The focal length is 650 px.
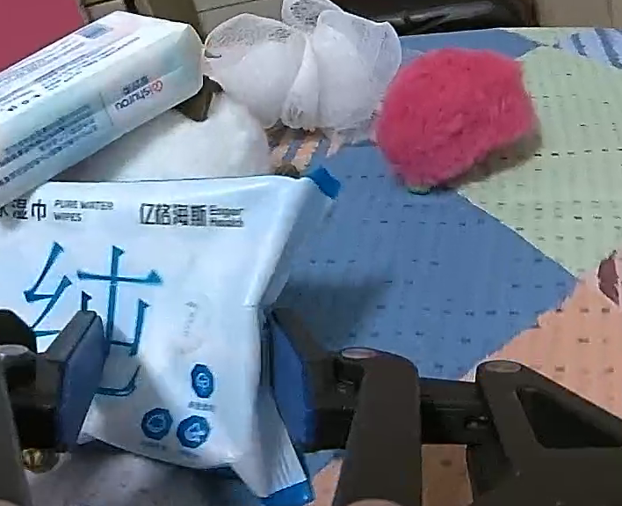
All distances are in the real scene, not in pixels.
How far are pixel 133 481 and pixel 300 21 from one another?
0.22 m

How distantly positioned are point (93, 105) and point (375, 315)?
10.0 centimetres

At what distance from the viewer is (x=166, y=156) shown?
0.612ft

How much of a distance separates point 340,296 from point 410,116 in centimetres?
6.9

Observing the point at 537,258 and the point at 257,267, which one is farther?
the point at 537,258

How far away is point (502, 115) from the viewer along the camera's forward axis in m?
0.22

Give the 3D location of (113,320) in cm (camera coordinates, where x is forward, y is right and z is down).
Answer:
(14.7, -4.5, 1.6)

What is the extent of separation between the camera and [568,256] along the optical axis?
0.19 m

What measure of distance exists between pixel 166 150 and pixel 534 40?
0.23 metres

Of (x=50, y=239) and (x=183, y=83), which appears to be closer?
(x=50, y=239)

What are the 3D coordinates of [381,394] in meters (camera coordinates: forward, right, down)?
(0.092, 0.011, 0.020)

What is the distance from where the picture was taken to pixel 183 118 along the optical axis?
7.66 inches

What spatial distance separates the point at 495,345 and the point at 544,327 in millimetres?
15

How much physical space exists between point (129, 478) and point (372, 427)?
0.10 meters

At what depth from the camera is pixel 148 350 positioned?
0.14 m

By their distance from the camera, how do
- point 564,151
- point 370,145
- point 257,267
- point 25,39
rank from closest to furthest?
point 257,267 → point 564,151 → point 370,145 → point 25,39

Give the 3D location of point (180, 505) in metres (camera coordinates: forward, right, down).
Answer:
(0.146, -0.029, 0.061)

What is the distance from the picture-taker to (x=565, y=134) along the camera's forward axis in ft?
0.80

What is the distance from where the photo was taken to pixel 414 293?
194 millimetres

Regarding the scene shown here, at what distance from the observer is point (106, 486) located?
158 mm

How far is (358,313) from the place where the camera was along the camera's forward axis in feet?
0.63

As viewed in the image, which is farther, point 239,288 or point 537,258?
point 537,258

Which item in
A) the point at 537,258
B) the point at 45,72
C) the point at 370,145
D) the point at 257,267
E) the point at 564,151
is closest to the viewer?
the point at 257,267
